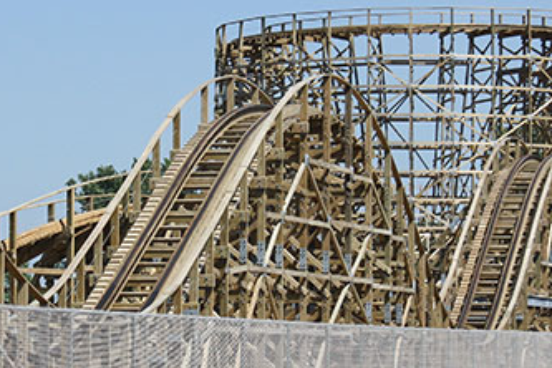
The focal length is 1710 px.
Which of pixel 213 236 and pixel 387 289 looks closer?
pixel 213 236

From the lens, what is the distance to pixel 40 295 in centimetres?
2693

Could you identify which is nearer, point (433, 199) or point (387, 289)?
point (387, 289)

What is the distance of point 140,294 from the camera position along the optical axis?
2843 cm

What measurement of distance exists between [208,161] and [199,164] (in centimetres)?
44

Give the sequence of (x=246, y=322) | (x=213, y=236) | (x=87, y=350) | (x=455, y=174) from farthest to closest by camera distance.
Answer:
(x=455, y=174)
(x=213, y=236)
(x=246, y=322)
(x=87, y=350)

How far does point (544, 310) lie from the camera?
4742 cm

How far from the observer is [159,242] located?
1169 inches

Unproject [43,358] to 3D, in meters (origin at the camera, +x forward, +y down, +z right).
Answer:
(18.24, 1.87, -2.48)

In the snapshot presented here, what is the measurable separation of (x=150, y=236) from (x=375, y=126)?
8.59m

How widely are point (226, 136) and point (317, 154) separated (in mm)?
4264

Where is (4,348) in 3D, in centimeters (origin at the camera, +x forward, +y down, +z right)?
(1788, 174, -285)

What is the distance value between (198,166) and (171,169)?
61.3 inches

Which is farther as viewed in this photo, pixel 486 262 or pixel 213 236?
pixel 486 262

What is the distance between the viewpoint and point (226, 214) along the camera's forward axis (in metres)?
29.6

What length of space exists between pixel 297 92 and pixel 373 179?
478cm

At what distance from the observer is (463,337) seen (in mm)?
31180

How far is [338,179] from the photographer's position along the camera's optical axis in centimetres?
3831

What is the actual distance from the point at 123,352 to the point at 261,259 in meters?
11.8

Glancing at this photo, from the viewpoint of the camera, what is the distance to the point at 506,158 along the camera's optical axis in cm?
5462

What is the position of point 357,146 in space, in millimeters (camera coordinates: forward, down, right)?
(37249, -810, 1756)

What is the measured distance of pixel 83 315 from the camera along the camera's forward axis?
18595 mm

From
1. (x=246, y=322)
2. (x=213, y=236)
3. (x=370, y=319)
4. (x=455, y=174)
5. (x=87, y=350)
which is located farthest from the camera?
(x=455, y=174)
